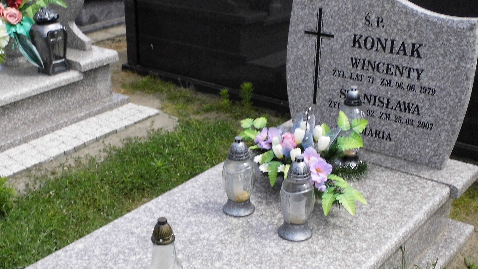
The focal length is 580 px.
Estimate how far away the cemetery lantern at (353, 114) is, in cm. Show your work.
Endpoints: (353, 85), (352, 168)
True span ≈ 34.8 cm
Span in the image = sqrt((353 - 352)^2 + (168 - 85)^2) = 83 px
Depth = focal length * true span / span in the image = 580 * 34.8 / 83 = 243.2 cm
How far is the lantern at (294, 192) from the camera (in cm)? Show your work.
Endpoints: (299, 155), (295, 241)
True span ≈ 30.9 cm
Span in the image = sqrt((299 - 295)^2 + (241 - 155)^2) = 86 px
Depth = focal length * true span / span in the image = 580 * 30.9 / 86 = 208.4 cm
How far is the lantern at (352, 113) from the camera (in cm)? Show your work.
Endpoints: (353, 85), (352, 168)
True span ≈ 34.9 cm
Span in the image = sqrt((353 - 352)^2 + (168 - 85)^2) = 83 px
Depth = focal length * true span / span in the image = 580 * 34.9 / 83 = 243.9 cm
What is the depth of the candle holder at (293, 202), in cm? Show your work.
Endpoints: (299, 155), (294, 241)
True span ≈ 31.0 cm
Span in the image = sqrt((299 - 294)^2 + (241 - 155)^2) = 86 px
Depth = focal length * true span / span in the image = 580 * 31.0 / 86 = 209.1 cm
